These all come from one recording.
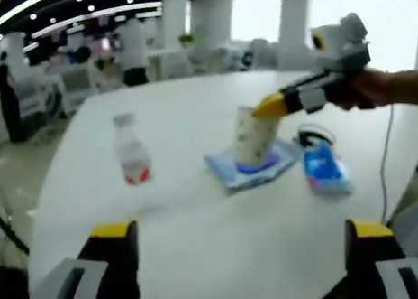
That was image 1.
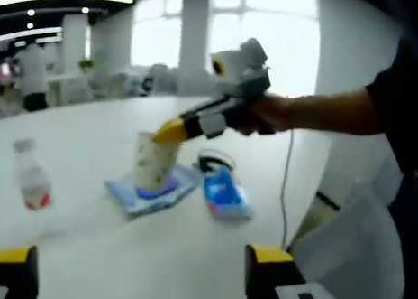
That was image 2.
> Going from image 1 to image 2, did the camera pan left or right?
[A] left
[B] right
[B]
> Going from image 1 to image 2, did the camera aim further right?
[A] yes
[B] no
[A]
